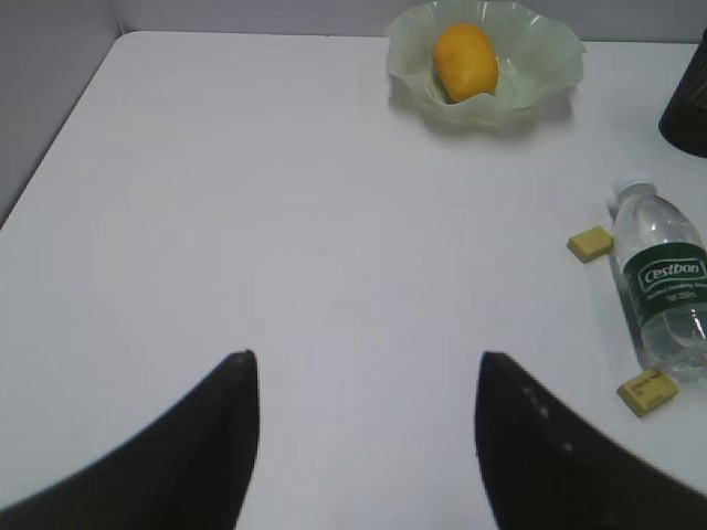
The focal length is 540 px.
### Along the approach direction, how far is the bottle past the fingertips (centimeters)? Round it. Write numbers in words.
twenty-six centimetres

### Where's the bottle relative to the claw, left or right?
right

